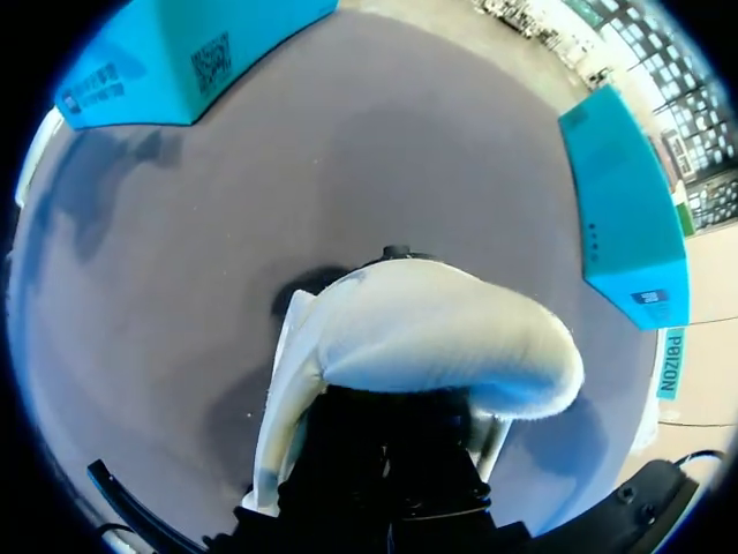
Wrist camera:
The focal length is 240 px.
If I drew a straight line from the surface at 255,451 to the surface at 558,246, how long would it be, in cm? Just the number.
30.9
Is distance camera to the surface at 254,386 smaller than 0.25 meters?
Yep
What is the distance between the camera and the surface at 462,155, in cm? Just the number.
17.8
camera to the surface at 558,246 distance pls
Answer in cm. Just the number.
20.0
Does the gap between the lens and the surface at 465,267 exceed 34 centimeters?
Nope
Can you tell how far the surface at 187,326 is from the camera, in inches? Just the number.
4.2
